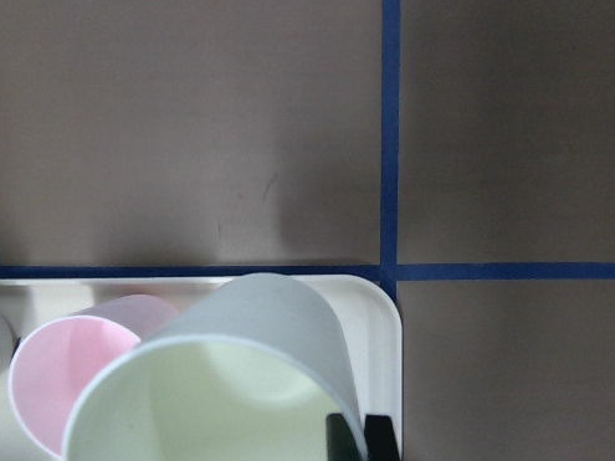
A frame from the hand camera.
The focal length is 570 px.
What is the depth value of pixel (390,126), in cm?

About 34.1 cm

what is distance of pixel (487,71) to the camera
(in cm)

About 33.4 cm

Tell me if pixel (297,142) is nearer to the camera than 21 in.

Yes

